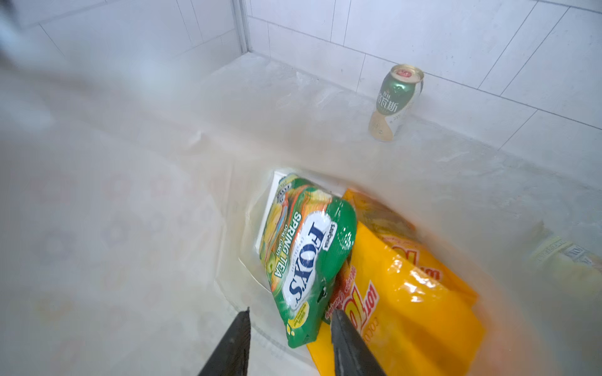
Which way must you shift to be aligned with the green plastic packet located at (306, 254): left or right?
right
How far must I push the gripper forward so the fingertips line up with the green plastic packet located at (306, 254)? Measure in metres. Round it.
0.09 metres
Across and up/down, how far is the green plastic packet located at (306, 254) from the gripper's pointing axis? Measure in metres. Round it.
right 0.02 metres, down 0.04 metres
